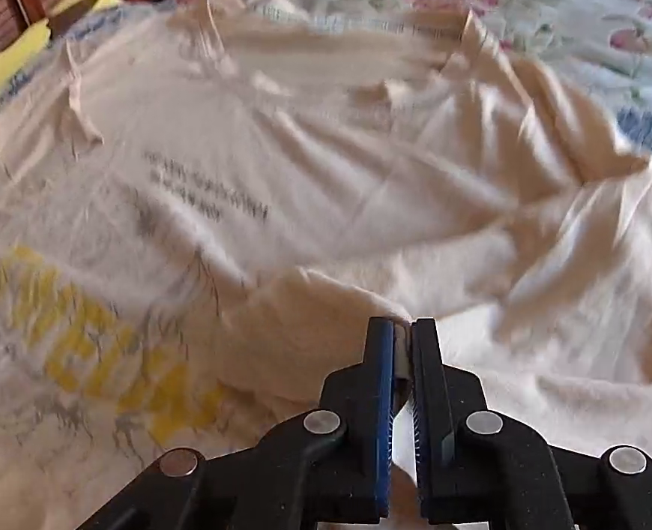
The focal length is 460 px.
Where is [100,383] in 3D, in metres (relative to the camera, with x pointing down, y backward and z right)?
(0.059, -0.207, -0.112)

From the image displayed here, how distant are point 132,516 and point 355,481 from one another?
3.5 centimetres

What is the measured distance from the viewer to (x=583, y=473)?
0.062m

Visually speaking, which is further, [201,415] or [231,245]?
[231,245]

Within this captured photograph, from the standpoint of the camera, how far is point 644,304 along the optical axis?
136 millimetres

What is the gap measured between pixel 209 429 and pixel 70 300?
4.47 inches

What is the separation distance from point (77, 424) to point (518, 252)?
0.213 m

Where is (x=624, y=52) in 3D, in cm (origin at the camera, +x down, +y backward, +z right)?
(-37.9, -65.5, 53.0)

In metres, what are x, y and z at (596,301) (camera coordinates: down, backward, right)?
(0.014, -0.141, 0.091)

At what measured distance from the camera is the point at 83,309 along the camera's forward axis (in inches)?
9.10

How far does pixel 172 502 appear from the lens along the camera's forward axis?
0.061 metres

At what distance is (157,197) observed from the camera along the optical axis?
0.866ft

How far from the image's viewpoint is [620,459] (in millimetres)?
58

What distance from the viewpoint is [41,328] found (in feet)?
0.746

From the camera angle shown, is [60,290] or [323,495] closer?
[323,495]

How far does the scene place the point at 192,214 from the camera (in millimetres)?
253

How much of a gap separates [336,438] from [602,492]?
4.4 cm

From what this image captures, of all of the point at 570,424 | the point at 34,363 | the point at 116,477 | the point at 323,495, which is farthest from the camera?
the point at 34,363

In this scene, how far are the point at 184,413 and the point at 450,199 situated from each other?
15.0cm

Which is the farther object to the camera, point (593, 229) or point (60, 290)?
point (60, 290)

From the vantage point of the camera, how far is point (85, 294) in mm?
235

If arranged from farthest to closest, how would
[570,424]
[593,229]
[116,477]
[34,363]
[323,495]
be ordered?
[34,363]
[116,477]
[593,229]
[570,424]
[323,495]
